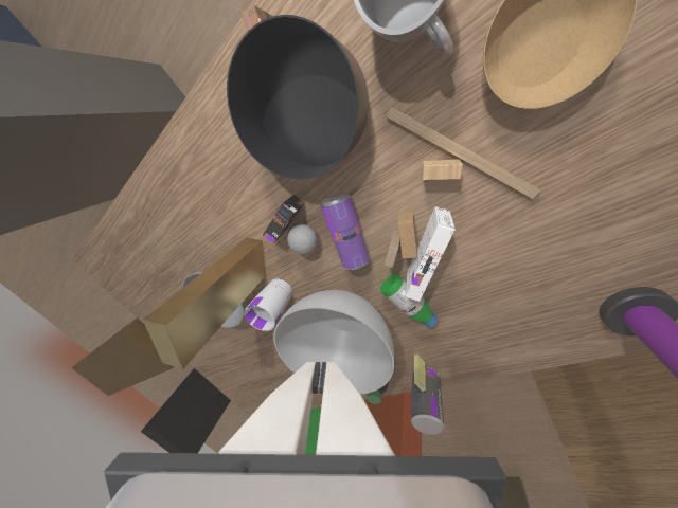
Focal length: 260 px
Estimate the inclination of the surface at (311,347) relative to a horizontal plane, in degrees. 63°
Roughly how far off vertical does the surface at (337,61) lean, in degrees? 90°
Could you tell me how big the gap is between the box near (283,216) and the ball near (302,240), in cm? 1.0 cm
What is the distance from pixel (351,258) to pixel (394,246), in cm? 8.1 cm
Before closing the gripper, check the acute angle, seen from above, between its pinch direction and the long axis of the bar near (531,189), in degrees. 25°
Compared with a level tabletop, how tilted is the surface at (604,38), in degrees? 55°
